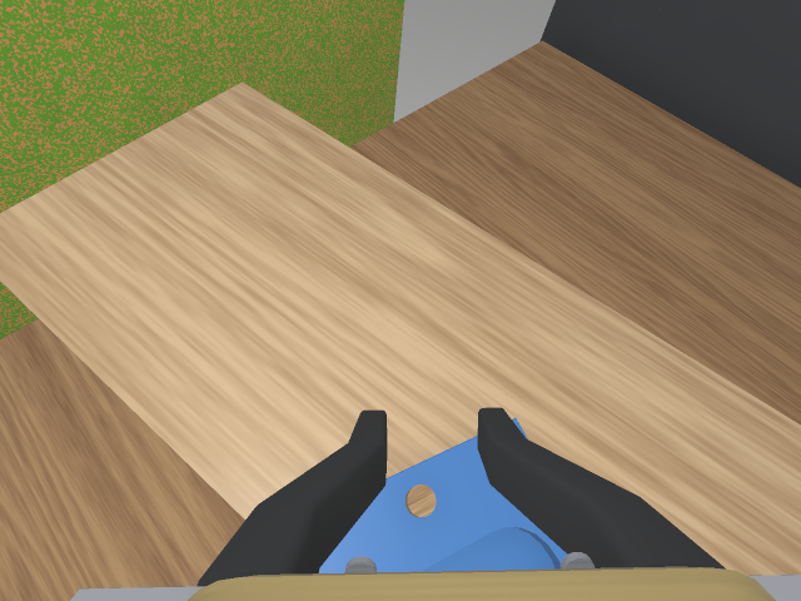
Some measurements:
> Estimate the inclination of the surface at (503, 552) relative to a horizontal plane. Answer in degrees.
0
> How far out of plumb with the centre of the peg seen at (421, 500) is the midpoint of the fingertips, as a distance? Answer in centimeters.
1.9
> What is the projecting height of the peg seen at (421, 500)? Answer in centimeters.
0.9
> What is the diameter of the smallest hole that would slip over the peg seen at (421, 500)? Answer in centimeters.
1.5
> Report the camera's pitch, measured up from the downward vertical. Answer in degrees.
30
